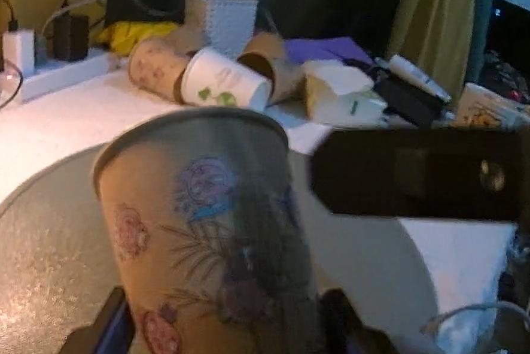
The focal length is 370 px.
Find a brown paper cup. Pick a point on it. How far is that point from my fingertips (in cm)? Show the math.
Where the fingertips would meet: at (224, 300), depth ≈ 13.1 cm
Brown paper cup: at (213, 259), depth ≈ 9.1 cm
Ahead = object depth - fingertip depth = 9.1 - 13.1 = -4.0 cm
Right of the fingertips ≈ -0.3 cm
Down from the fingertips ≈ -2.1 cm
Straight-line distance = √(ahead² + right² + down²) = √((-4.0)² + (-0.3)² + (-2.1)²) = 4.5 cm
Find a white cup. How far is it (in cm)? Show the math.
Pixel: (213, 81)
Opposite edges: (185, 72), (270, 92)
Apparent size = √((270 - 185)² + (92 - 72)²) = 87 px
True size ≈ 9.8 cm
Depth = focal length · true size / apparent size = 370 · 9.8 / 87 = 41.7 cm
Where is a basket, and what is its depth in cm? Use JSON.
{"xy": [226, 21], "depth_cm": 54.4}
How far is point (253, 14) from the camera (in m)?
0.557
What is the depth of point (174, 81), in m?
0.402
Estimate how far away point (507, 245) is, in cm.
29.1
